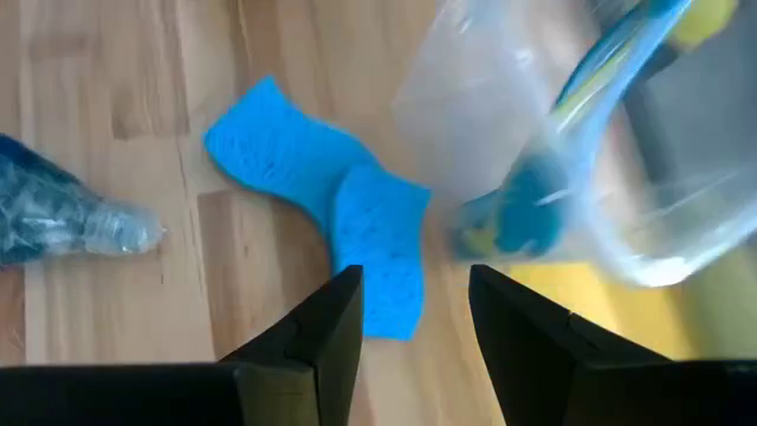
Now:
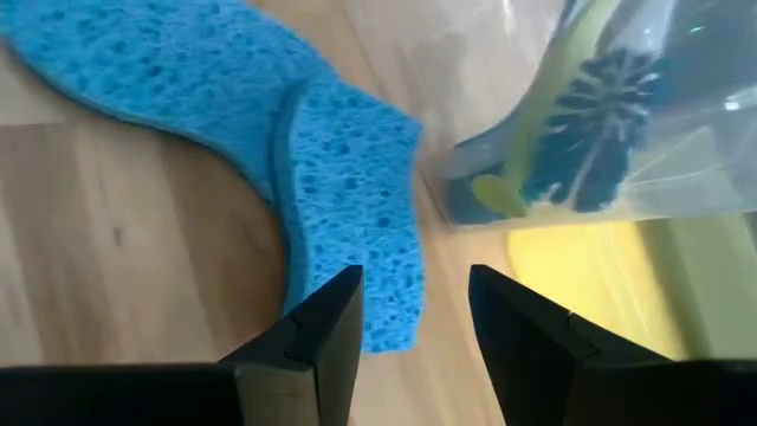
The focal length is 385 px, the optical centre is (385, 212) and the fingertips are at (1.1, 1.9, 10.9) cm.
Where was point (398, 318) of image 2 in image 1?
[402, 317]
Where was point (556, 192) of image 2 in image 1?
[517, 241]
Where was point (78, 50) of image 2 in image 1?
[237, 155]
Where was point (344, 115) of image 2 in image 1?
[372, 187]
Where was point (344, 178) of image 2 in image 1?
[368, 227]
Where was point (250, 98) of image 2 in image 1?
[322, 177]
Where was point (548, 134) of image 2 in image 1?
[512, 203]
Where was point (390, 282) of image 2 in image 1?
[398, 293]
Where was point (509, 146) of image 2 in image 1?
[490, 208]
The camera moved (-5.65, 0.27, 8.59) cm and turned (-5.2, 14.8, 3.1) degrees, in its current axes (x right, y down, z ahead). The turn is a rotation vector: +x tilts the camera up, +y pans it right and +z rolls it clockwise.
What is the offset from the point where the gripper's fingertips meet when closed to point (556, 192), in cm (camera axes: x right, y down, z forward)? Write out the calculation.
Same point in image 1: (517, 241)
Lens distortion: small
Corrected for the turn = (517, 241) rotated by (5.2, -14.8, -3.1) degrees = (413, 201)
Shift in x = 413 − 556 = -143 px
Pixels from centre = 413 − 385 = 28 px
Depth = (focal length × move right − pixels from centre × move ahead) / shift = (385 × (-5.65) − 28 × 8.59) / (-143) = (-2175.25 − 240.52) / (-143) = -2415.77 / (-143) = 16.9 cm
Right of the camera = (x − centre x) × depth / focal length = (556 − 385) × 16.9 / 385 = 7.5 cm
Down from the camera = (y − centre y) × depth / focal length = (192 − 212) × 16.9 / 385 = -0.9 cm
From the fingertips = (right, down, depth) − fingertips = (7.5, -0.9, 16.9) − (1.1, 1.9, 10.9) = (6.4, -2.8, 6.0) cm
Would closing now pinch that exact spot? no
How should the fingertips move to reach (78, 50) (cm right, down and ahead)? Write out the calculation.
Same point in image 1: (237, 155)
Lens distortion: small
Corrected for the turn = (237, 155) rotated by (5.2, -14.8, -3.1) degrees = (98, 119)
Shift in y = 119 − 50 = 69 px
Pixels from centre = 119 − 212 = -93 px
Depth = (focal length × move down − pixels from centre × move ahead) / shift = (385 × 0.27 − (-93) × 8.59) / 69 = (103.95 − (-798.87)) / 69 = 902.82 / 69 = 13.1 cm
Right of the camera ≈ -10.6 cm
Down from the camera ≈ -5.6 cm
From the fingertips = (right, down, depth) − fingertips = (-10.6, -5.6, 13.1) − (1.1, 1.9, 10.9) = (-11.7, -7.5, 2.2) cm
Would closing now pinch that exact spot? no
